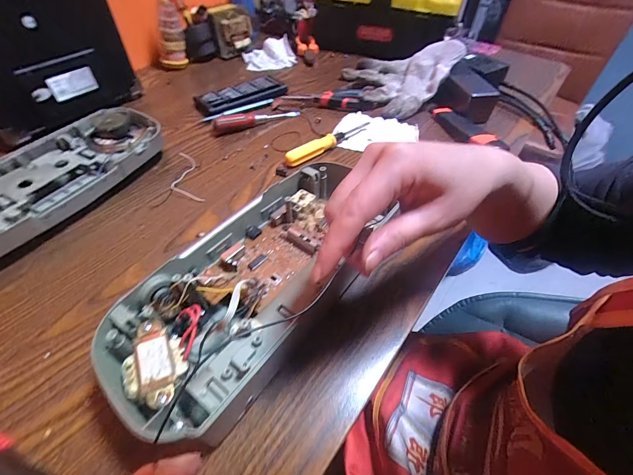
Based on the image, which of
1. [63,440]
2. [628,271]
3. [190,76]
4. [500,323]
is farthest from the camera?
[190,76]

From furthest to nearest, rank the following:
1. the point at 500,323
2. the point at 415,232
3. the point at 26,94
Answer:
the point at 500,323 → the point at 26,94 → the point at 415,232

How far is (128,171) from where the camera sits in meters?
0.379

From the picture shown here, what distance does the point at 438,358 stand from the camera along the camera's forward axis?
17.19 inches

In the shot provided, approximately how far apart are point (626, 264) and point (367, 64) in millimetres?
535

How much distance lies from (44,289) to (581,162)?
65.74 inches

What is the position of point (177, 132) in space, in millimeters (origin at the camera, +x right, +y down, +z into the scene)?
(-212, -161, 480)

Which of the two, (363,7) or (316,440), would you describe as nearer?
(316,440)

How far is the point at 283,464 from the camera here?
0.214m

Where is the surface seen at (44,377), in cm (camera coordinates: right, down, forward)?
(-21.1, 10.9, 24.4)

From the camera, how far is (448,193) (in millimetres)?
174

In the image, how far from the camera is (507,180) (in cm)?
20.5

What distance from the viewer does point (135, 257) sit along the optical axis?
0.324 m

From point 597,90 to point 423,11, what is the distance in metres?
0.983

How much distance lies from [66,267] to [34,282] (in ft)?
0.089

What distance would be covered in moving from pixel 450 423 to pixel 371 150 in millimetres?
343

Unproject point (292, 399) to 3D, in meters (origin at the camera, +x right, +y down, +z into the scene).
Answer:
(-0.018, 0.124, 0.240)

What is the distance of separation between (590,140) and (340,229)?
5.125 feet

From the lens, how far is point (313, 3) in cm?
70.6

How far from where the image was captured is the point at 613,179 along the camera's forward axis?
0.822 ft

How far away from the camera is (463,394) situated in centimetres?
37.1

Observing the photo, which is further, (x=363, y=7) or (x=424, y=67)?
(x=363, y=7)

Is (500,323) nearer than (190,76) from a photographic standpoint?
Yes
